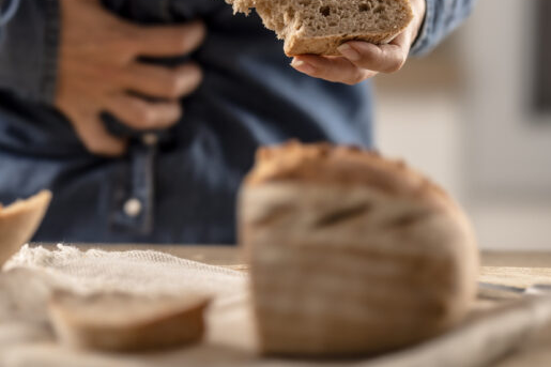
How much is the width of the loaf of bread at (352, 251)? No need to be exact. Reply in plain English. About 0.14 m across.
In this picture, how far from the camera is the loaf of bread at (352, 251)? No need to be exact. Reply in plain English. Depth: 0.80 m.
